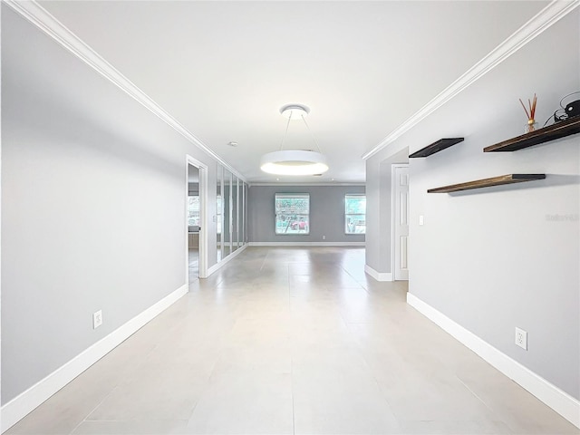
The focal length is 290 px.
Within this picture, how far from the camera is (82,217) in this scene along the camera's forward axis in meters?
2.17

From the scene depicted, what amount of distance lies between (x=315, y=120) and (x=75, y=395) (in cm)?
347

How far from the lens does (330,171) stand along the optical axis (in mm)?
8164

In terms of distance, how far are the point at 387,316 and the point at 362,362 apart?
118 cm

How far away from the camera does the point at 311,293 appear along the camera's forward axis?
4.29m

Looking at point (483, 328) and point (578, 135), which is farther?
point (483, 328)

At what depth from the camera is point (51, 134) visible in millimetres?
1882

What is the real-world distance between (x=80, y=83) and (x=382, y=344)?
3.25 metres

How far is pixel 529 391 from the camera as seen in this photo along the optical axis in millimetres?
1891

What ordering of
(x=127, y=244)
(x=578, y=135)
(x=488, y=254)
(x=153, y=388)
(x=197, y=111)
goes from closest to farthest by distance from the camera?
(x=578, y=135) < (x=153, y=388) < (x=488, y=254) < (x=127, y=244) < (x=197, y=111)

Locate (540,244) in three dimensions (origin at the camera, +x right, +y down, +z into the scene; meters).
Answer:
(1.59, 0.17, 1.83)

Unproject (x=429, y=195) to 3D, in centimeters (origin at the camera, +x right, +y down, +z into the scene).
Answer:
(157, -25, 324)

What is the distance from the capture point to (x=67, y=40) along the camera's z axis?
77.0 inches

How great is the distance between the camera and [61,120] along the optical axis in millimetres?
1966

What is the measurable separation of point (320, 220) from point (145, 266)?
27.6 ft

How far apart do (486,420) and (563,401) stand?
48cm

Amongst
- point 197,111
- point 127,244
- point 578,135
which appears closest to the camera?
point 578,135

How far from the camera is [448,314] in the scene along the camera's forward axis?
2.88m

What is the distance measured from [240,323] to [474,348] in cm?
219

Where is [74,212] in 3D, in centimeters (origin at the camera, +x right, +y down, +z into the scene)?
(-156, -4, 208)

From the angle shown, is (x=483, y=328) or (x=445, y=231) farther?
(x=445, y=231)

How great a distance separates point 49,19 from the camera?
1.78 meters

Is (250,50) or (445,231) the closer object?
(250,50)
